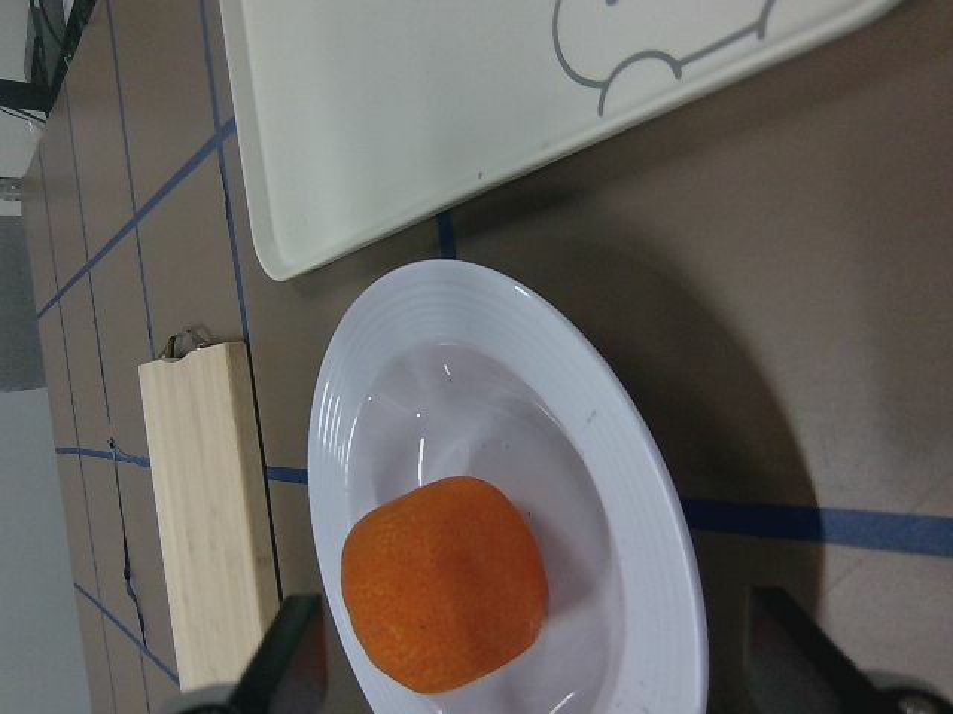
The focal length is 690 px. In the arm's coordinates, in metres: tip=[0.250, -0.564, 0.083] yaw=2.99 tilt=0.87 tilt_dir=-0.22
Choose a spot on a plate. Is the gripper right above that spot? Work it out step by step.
Plate: at (654, 506)
Going straight down, the gripper lands at: (652, 558)
Offset right in the image ≈ 0.003 m
Offset up in the image ≈ 0.016 m
Image right, in the arm's axes = (cos(yaw), sin(yaw)) = (cos(2.99), sin(2.99)) = (-0.989, 0.151)
Image up, in the arm's axes = (-sin(yaw), cos(yaw)) = (-0.151, -0.989)
Move = offset right × image right + offset up × image up = 0.003 × (-0.989, 0.151) + 0.016 × (-0.151, -0.989) = (-0.005, -0.015) m
Target = tip + move = (0.250, -0.564) + (-0.005, -0.015) = (0.245, -0.579) m
Distance to move = √((-0.005)² + (-0.015)²) = 0.016 m
Lined up (within 0.02 m)? 0.016 < 0.02, so yes
